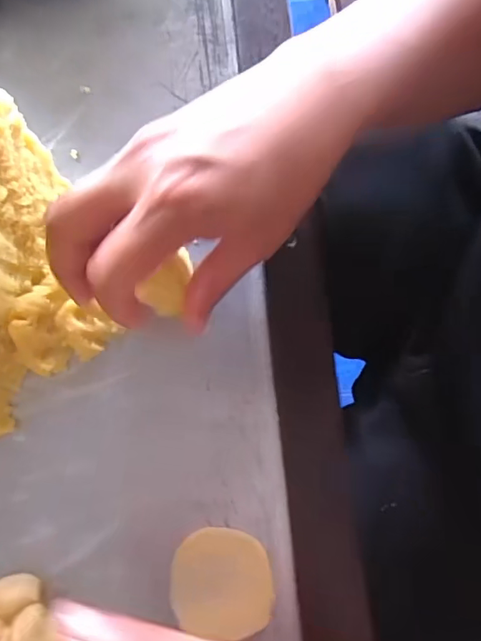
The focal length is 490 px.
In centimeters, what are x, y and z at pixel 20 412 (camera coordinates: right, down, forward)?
(-12.7, 5.2, 27.7)

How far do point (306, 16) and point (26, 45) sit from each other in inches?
38.49

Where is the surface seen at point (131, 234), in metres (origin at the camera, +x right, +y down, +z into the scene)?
(-0.045, -0.036, 0.197)

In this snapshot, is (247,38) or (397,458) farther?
(397,458)

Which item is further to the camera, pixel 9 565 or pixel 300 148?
pixel 9 565

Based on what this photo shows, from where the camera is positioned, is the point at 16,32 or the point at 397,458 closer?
the point at 16,32

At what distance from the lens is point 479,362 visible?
388mm

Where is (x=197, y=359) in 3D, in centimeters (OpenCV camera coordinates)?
(-2.6, 2.1, 28.2)

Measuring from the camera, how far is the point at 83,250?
0.22 metres

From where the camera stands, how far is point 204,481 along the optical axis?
278 millimetres

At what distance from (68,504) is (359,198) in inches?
11.73

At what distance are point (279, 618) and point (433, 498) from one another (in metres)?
0.18

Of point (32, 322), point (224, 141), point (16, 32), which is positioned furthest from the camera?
point (16, 32)

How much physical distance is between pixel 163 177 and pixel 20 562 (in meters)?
0.22

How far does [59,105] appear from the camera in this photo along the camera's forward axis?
0.29 m

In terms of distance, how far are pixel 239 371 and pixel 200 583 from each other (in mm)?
110

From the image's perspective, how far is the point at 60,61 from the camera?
0.30 metres

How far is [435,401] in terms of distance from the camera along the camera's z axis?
1.303ft

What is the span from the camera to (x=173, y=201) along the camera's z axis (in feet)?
0.63

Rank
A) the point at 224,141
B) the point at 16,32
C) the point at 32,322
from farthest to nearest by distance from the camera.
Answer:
the point at 16,32 > the point at 32,322 > the point at 224,141

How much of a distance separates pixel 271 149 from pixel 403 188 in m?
0.22

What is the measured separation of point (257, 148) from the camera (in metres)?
0.20

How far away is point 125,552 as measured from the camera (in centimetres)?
27.1
